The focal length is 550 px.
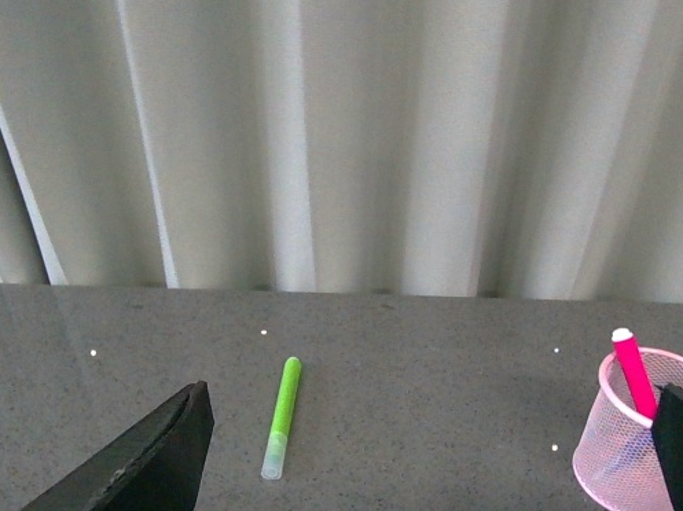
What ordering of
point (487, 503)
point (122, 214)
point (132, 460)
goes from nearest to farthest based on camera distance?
point (132, 460) → point (487, 503) → point (122, 214)

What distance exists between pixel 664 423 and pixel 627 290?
2.144 ft

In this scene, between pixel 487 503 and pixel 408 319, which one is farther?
pixel 408 319

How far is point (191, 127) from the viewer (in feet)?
1.872

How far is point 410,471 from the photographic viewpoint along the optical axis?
0.417 meters

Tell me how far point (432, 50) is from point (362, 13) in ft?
0.237

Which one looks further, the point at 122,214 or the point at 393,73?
the point at 122,214

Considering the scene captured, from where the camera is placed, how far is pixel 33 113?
55.7cm

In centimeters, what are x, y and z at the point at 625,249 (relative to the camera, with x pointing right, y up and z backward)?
(34.5, 0.8, -64.2)

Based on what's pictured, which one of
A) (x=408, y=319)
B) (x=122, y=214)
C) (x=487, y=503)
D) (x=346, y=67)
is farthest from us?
(x=122, y=214)

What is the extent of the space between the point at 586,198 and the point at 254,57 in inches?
14.38

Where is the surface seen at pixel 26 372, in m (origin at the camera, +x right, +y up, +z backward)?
(-0.293, -0.110, -0.522)

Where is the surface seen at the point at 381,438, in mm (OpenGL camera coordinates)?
(33, -153, -448)

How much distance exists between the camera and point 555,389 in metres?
0.503

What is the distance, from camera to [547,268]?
623 millimetres

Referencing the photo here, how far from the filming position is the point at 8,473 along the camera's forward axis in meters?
0.417

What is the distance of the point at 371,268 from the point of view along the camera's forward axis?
2.171ft

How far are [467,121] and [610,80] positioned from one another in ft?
0.449

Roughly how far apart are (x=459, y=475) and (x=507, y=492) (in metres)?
0.038

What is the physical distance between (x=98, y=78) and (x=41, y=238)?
18.8cm

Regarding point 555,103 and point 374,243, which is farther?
point 374,243

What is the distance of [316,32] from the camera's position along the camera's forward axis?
19.75 inches

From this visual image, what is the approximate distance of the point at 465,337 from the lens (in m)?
0.578
